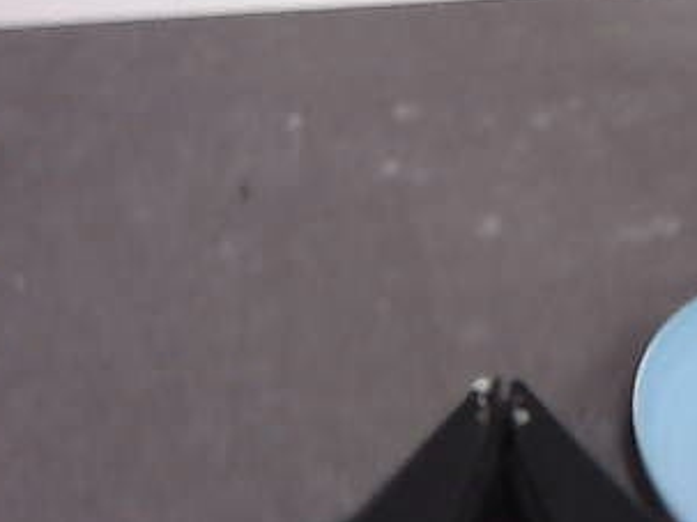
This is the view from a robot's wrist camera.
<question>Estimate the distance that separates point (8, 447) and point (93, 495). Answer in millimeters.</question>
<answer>Best guess: 44 millimeters.</answer>
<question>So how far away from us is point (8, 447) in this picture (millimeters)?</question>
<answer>Roughly 400 millimeters from the viewpoint.</answer>
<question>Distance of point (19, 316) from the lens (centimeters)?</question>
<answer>47.1 centimeters.</answer>
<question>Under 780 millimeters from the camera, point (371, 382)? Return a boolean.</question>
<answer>true</answer>
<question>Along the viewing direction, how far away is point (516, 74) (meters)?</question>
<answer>Around 0.669 meters.</answer>
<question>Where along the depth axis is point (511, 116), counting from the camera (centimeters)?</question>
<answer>Looks like 61.8 centimeters.</answer>
